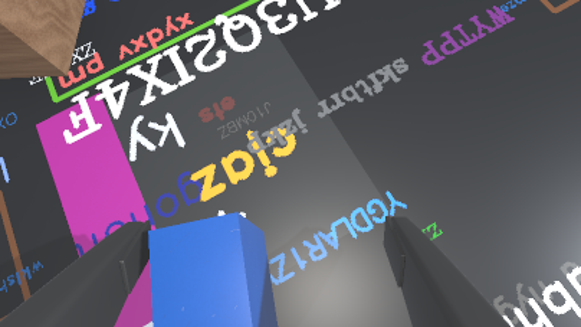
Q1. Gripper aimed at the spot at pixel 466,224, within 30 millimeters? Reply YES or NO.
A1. NO

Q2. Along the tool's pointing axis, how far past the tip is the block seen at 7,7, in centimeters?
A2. About 6 centimeters

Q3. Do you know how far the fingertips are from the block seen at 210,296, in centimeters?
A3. About 3 centimeters

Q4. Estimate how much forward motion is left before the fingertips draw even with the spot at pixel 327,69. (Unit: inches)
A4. About 3 inches

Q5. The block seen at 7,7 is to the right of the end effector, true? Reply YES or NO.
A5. NO

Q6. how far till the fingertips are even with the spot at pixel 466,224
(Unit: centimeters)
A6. About 2 centimeters

